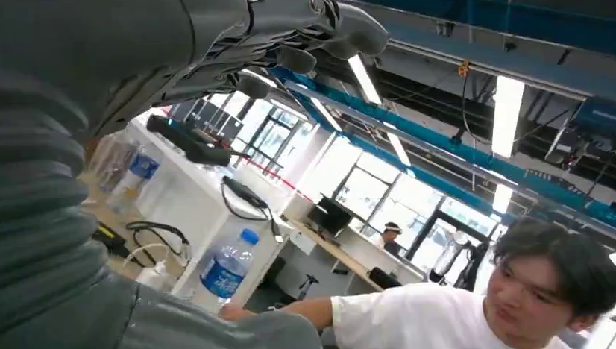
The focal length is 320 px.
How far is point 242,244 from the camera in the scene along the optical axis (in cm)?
57.3

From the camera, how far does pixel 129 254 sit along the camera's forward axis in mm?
678

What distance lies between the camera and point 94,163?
99.8 centimetres

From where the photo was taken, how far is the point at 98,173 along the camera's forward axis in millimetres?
986

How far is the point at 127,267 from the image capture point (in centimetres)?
64.0
